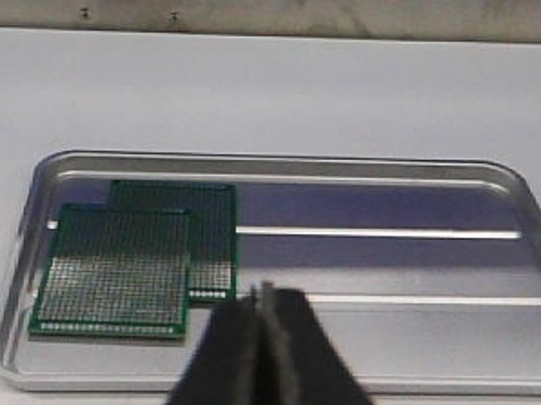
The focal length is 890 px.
- the point at (454, 79) camera distance (inches): 21.5
- proximity winner the point at (273, 115) vs the point at (431, 275): point at (431, 275)
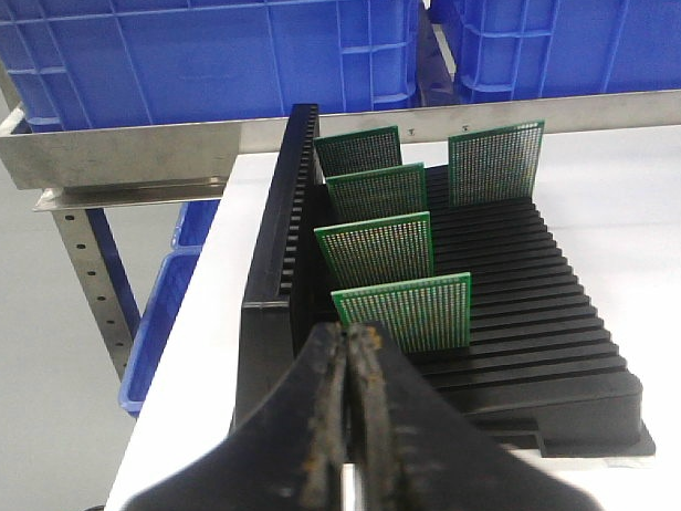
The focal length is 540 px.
- the point at (148, 11) camera distance (inches): 19.1
- proximity winner the point at (475, 262) vs the point at (81, 169): point at (475, 262)
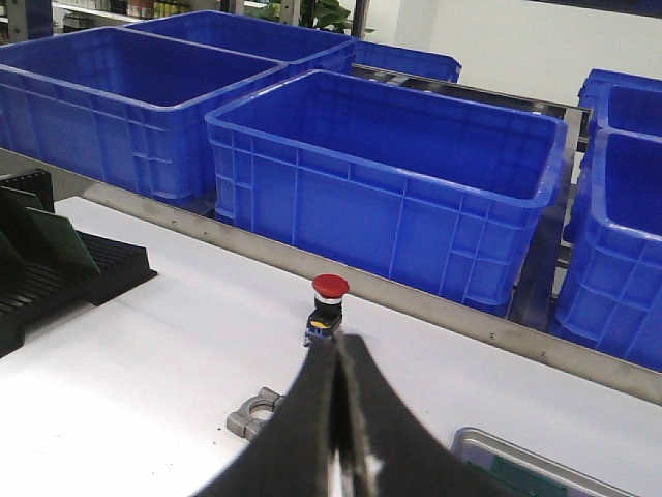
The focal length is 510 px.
- the point at (178, 291) camera distance (inches): 23.7
- proximity winner the point at (166, 203) vs the point at (463, 377): point at (463, 377)
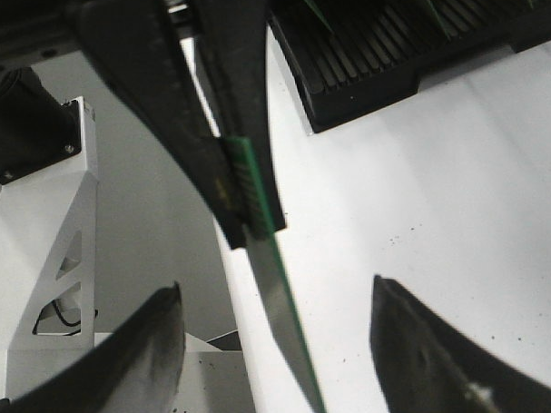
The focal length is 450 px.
- the point at (483, 151) camera distance (inches): 13.3
- proximity winner the point at (487, 399) vs the point at (291, 246): point at (487, 399)
